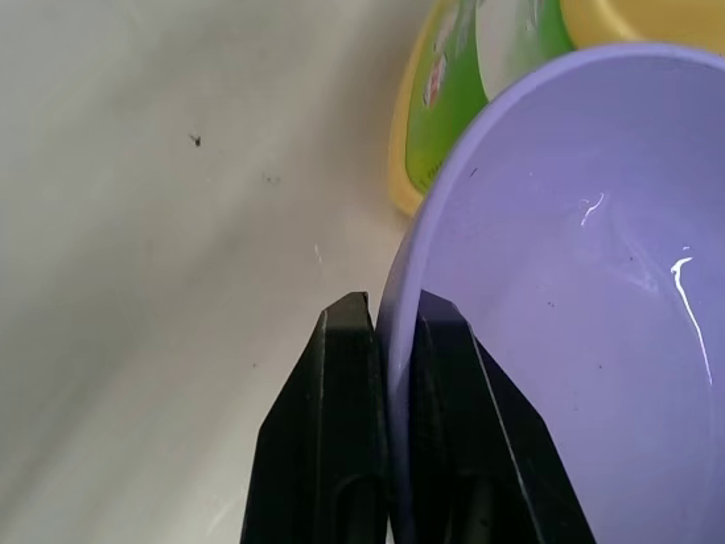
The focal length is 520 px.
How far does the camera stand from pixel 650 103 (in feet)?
0.361

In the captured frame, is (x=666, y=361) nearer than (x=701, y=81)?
No

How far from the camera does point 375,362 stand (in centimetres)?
6.8

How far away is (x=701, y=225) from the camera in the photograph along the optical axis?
0.457ft

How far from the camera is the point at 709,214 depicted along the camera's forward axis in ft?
0.452

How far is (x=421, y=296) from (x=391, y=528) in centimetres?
3.3

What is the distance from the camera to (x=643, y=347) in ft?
0.457

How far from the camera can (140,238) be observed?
0.688 ft

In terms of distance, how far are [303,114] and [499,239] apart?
0.489ft

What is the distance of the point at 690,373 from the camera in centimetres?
14.3

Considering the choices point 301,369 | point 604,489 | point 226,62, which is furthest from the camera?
point 226,62

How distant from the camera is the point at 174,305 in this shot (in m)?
0.211

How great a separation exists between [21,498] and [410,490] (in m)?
0.180

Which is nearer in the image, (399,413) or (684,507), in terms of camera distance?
(399,413)

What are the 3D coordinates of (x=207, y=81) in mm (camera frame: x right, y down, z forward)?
(-69, -85, 231)

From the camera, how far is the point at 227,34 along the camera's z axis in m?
0.238

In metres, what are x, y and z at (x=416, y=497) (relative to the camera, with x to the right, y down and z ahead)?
(0.007, 0.029, 0.067)

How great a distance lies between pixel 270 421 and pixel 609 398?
104 mm

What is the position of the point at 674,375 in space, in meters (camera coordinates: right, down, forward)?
(0.085, 0.028, 0.141)

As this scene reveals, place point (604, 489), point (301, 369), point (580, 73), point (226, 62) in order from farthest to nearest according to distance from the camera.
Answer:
point (226, 62) > point (604, 489) > point (580, 73) > point (301, 369)

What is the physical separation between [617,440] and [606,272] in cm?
4.3

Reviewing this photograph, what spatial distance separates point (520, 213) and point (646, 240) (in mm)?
40

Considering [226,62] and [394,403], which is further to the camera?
[226,62]
